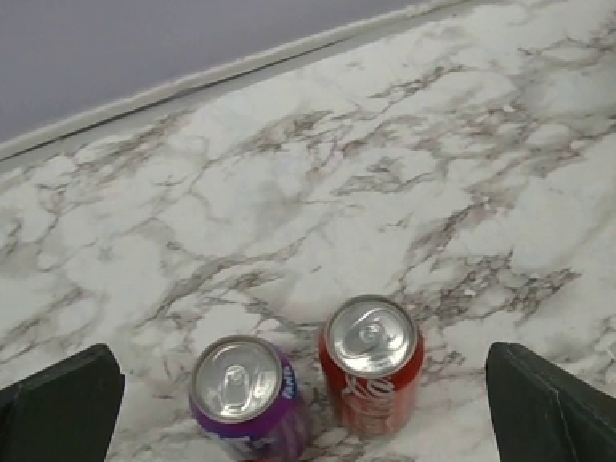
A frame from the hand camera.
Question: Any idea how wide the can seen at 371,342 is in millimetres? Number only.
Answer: 60

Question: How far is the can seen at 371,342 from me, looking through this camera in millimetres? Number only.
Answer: 368

